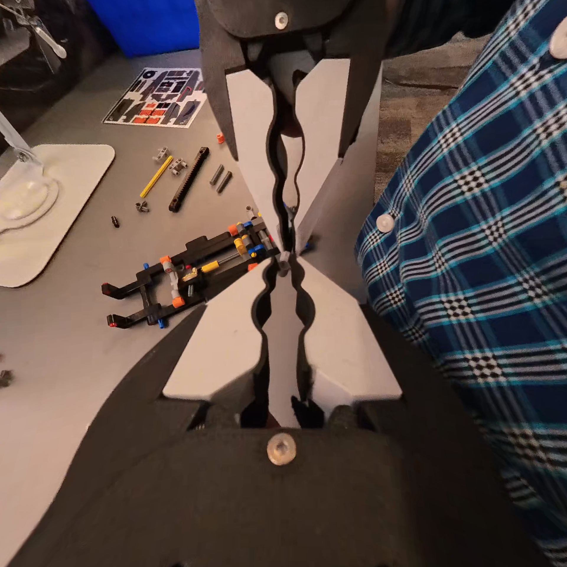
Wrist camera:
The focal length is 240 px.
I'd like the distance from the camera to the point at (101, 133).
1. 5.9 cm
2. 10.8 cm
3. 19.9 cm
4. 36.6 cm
4
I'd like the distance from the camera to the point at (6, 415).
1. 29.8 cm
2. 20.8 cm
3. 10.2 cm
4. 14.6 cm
2
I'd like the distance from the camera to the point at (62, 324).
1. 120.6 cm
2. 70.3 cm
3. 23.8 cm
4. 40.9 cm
3
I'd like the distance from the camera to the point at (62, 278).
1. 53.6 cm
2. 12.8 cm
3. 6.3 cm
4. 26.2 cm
4
